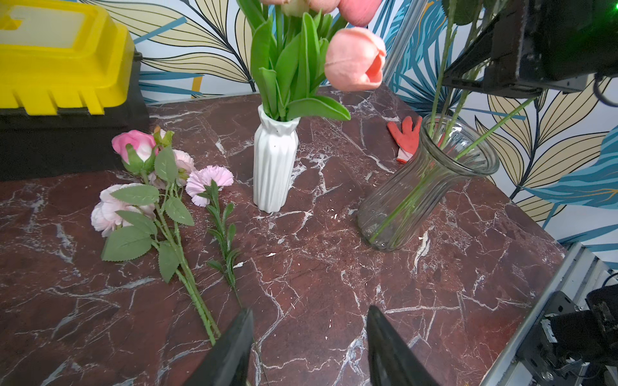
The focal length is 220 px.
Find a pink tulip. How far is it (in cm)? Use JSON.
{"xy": [357, 50], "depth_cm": 13.2}
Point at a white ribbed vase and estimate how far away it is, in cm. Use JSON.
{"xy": [275, 145], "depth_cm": 27.8}
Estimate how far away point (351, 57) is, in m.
0.135
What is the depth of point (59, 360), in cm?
23.5
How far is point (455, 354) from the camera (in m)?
0.331
